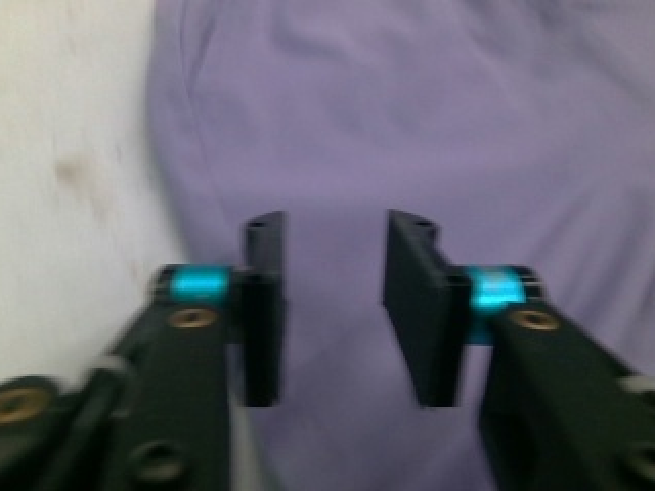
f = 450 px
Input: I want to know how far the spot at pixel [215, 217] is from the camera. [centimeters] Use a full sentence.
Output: The distance from the camera to the spot at pixel [215, 217] is 12.9 centimeters.
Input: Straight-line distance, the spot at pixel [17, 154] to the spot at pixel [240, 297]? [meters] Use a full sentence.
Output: The straight-line distance between the spot at pixel [17, 154] and the spot at pixel [240, 297] is 0.108 meters.
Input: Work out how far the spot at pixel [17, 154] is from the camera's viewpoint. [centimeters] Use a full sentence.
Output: From the lens, the spot at pixel [17, 154] is about 13.5 centimeters away.
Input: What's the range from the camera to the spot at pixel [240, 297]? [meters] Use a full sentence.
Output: The range from the camera to the spot at pixel [240, 297] is 0.078 meters.
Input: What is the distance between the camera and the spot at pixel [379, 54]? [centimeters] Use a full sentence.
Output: Along the camera's viewing axis, the spot at pixel [379, 54] is 19.3 centimeters out.
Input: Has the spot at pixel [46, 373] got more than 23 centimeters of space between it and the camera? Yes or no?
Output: No
